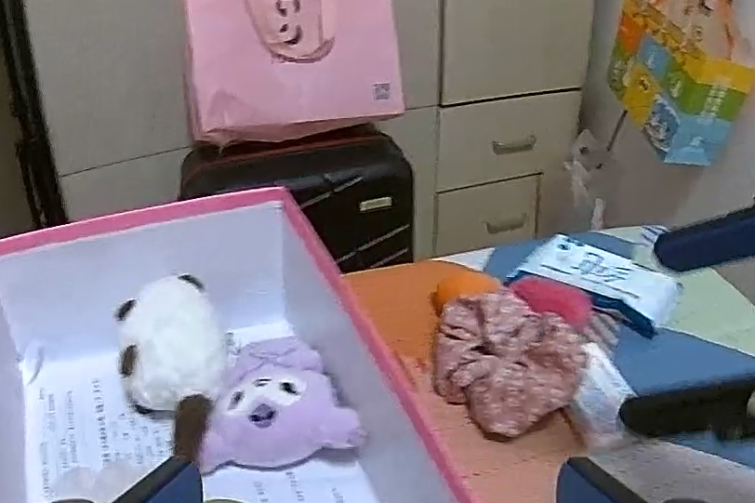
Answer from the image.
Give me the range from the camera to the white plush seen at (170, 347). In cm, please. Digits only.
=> 38.8
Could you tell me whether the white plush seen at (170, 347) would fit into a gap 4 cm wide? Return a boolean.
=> false
